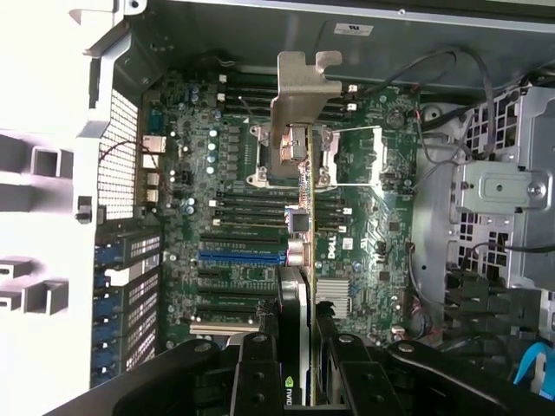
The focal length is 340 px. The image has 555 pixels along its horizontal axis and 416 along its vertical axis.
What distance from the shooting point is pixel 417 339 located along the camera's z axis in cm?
39.8

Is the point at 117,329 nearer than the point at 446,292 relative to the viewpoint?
Yes

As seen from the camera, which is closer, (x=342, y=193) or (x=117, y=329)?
(x=117, y=329)

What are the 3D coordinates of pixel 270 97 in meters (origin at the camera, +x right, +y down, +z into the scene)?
(-0.007, -0.130, 0.385)

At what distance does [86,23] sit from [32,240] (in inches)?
10.86

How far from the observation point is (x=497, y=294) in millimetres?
325

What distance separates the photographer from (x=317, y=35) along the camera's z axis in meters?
0.296

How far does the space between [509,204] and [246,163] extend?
0.880 ft

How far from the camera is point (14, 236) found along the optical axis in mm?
394

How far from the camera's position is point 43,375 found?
40.2 centimetres

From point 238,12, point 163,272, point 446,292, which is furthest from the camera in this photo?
point 163,272

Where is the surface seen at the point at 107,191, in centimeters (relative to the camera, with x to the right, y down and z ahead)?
(-13.7, -1.7, 27.6)

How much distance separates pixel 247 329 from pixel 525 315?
279 mm

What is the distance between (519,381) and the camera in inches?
12.68

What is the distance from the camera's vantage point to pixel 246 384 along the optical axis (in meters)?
0.081

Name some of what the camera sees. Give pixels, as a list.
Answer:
- gpu (299, 121)

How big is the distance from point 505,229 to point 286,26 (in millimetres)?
282

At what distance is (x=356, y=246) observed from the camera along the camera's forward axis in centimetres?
39.5
